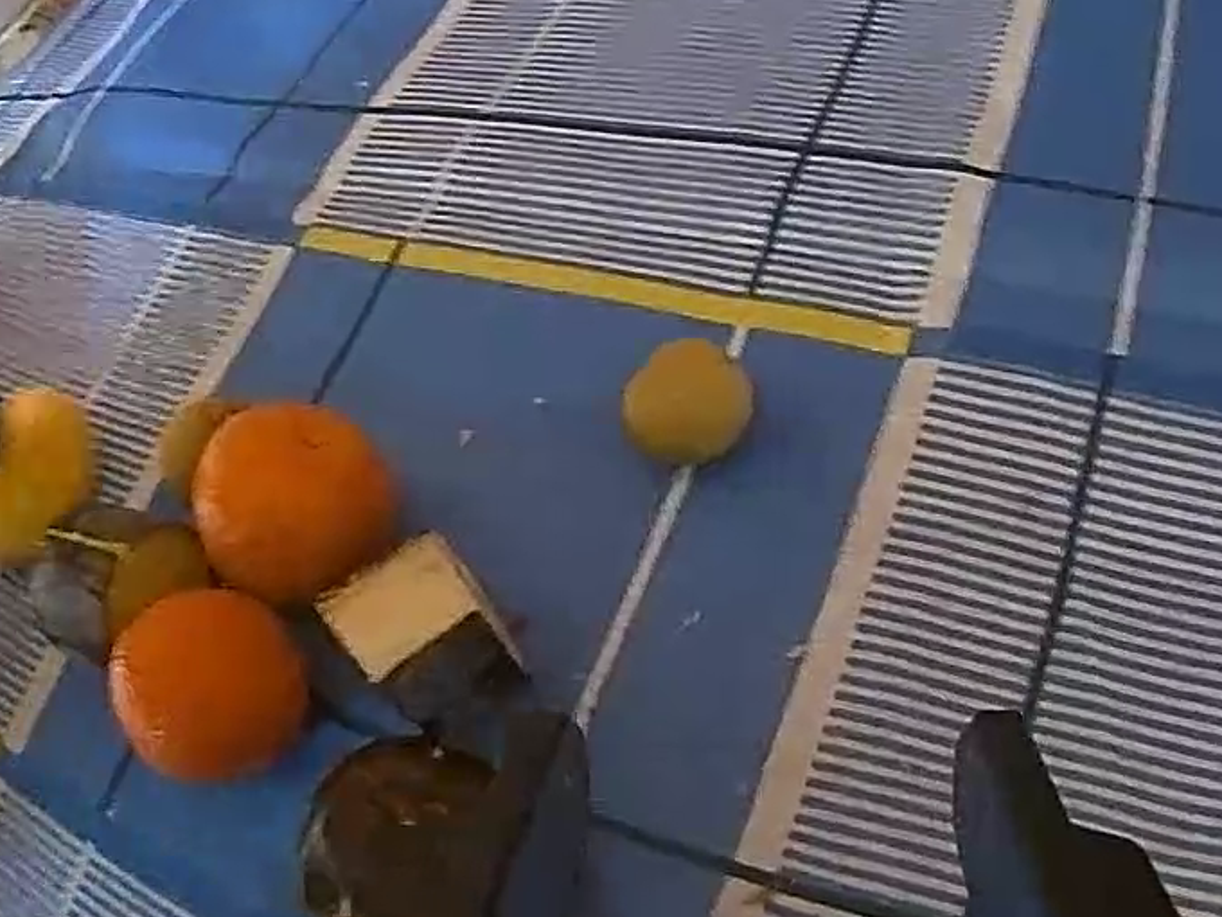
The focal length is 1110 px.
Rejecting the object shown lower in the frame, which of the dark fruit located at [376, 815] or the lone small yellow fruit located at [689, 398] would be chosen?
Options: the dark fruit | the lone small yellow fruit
the lone small yellow fruit
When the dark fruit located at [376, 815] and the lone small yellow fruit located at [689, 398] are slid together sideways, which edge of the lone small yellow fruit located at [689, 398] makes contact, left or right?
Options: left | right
left
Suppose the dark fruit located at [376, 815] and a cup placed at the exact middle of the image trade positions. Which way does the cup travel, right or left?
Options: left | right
left
